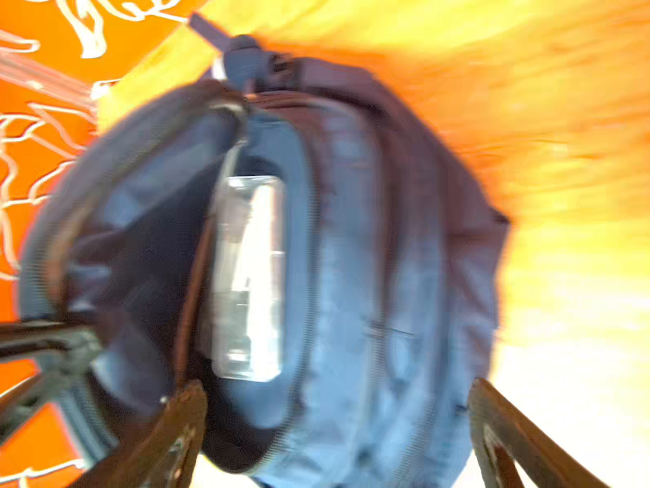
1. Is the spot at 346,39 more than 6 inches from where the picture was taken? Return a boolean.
True
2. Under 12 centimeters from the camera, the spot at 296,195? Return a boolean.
False
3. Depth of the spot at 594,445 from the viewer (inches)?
Maybe 6.7 inches.
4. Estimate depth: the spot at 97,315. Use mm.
Close to 139 millimeters.
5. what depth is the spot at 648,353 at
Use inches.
6.2 inches from the camera.
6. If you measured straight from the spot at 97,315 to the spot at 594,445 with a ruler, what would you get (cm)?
It's about 29.7 centimeters.
